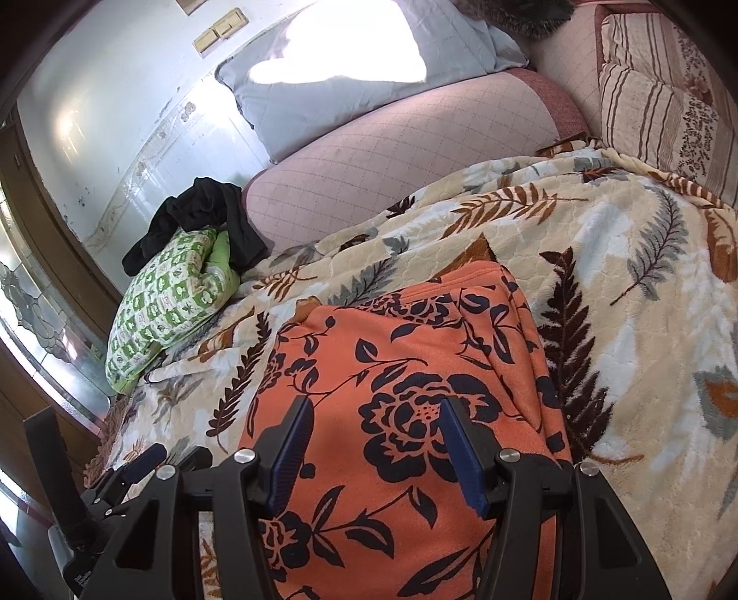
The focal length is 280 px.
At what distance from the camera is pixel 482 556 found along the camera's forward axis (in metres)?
0.076

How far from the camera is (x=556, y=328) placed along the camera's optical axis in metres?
0.194

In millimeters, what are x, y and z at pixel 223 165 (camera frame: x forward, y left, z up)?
(674, 457, 485)

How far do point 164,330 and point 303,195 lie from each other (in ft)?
1.306

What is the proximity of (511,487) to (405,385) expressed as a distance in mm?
102

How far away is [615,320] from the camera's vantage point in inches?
6.48

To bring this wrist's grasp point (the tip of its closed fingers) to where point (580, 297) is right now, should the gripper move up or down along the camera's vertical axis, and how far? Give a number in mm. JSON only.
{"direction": "up", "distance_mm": 61}

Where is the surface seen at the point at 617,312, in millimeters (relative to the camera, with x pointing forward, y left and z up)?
(167, -197, 10)

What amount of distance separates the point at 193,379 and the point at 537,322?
0.516m

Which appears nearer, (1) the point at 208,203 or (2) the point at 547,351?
(2) the point at 547,351

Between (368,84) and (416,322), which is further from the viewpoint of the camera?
(368,84)

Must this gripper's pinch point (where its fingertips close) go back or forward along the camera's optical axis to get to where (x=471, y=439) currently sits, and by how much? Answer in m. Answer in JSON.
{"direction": "back", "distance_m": 0.043}

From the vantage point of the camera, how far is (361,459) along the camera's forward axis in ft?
0.452

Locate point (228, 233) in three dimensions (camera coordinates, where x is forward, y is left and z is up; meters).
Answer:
(0.595, 0.353, 0.220)

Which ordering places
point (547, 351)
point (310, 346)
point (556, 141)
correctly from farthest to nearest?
point (556, 141), point (310, 346), point (547, 351)

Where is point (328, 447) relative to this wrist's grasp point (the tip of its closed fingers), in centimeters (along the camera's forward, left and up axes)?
(2.1, 2.7, -3.3)

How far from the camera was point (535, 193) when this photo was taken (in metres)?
0.313

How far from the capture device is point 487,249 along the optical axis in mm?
292

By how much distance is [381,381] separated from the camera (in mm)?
172

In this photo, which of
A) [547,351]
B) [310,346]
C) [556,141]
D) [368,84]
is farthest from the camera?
[368,84]

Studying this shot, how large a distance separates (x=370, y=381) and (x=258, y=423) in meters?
0.092

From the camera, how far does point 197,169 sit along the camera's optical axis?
2.197 feet

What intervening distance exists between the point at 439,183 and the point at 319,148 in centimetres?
24.7

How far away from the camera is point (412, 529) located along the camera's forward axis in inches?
3.89

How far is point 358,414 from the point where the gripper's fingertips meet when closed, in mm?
34

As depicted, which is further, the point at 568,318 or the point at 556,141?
the point at 556,141

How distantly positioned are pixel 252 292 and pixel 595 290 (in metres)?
0.568
